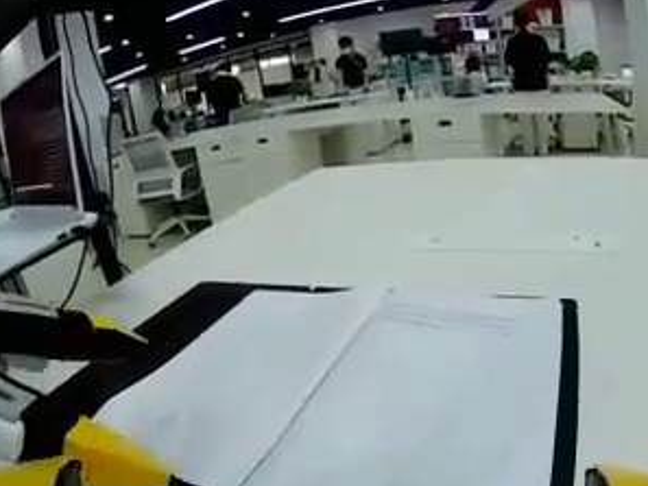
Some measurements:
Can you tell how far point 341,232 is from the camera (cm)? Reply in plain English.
In this image, the depth of point 341,232 is roughly 73.4 cm.
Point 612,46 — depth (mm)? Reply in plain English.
From the lens, point 612,46 is about 5266 mm away.
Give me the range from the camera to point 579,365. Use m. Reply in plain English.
The depth of point 579,365 is 0.321 m.
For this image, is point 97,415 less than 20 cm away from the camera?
No.
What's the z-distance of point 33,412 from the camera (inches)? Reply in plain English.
From the lens, point 33,412 is about 6.1 in away.
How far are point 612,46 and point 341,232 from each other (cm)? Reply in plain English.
Between point 612,46 and point 341,232, the distance is 675.0 cm.
